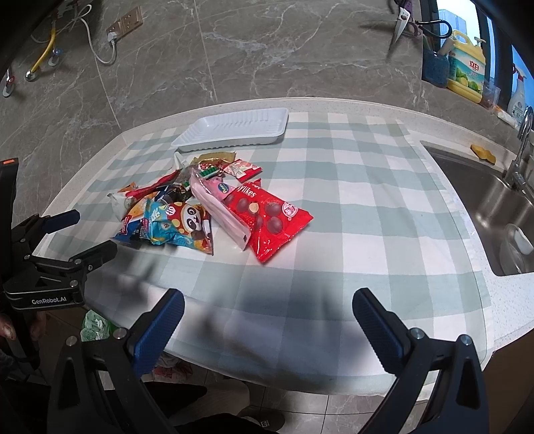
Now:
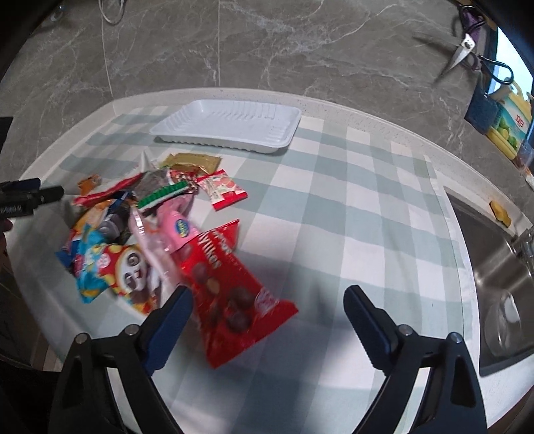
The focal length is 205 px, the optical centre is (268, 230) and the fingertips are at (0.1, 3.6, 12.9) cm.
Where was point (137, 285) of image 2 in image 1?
[196, 227]
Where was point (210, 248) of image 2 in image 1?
[247, 189]
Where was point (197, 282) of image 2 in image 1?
[242, 210]
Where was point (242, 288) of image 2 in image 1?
[273, 203]
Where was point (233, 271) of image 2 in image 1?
[264, 195]
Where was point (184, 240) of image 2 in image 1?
[226, 194]
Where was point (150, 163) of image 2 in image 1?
[182, 164]
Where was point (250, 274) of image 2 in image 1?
[276, 197]
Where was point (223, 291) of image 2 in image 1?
[261, 208]
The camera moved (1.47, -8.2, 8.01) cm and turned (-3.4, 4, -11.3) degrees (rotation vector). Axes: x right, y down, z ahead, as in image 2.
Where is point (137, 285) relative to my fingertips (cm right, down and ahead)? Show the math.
Match in image 1: (196, 227)
Lens distortion: too large to triangulate
Depth by eye ~ 14.4 cm
Right of the camera ~ -11.1 cm
Down from the camera ~ 4.8 cm
From the fingertips = (right, down, depth) - fingertips = (-11.1, 4.8, 14.4) - (0.1, 3.6, 12.9) = (-11.2, 1.2, 1.5) cm
If I closed now, would that point be between the fingertips? no
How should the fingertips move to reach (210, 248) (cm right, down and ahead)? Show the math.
Match in image 1: (247, 189)
Lens distortion: small
With the camera's turn undone = (247, 189) rotated by (3.4, -4, 11.3) degrees = (242, 171)
Disparity in y = 171 - 248 = -77 px
Pixels from centre = 171 - 230 = -59 px
Depth = (focal length * move down - pixels from centre * move ahead) / disparity = (205 * (-8.2) - (-59) * 8.01) / (-77) = (-1681 - (-472.59)) / (-77) = -1208.41 / (-77) = 15.7 cm
Right of the camera = (x - centre x) * depth / focal length = (210 - 268) * 15.7 / 205 = -4.4 cm
Down from the camera = (y - centre y) * depth / focal length = (248 - 230) * 15.7 / 205 = 1.4 cm
From the fingertips = (right, down, depth) - fingertips = (-4.4, 1.4, 15.7) - (0.1, 3.6, 12.9) = (-4.5, -2.2, 2.8) cm
If I closed now, would that point be between the fingertips? no
